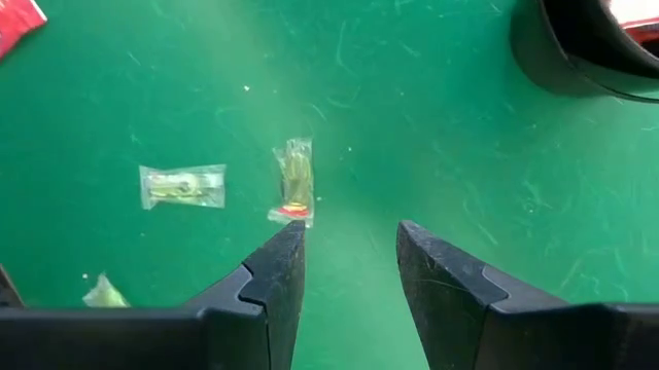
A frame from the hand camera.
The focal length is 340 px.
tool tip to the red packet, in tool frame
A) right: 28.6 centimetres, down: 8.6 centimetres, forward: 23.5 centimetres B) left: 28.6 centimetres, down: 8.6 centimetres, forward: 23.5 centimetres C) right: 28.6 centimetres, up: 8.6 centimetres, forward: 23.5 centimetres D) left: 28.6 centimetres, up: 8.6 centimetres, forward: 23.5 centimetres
D

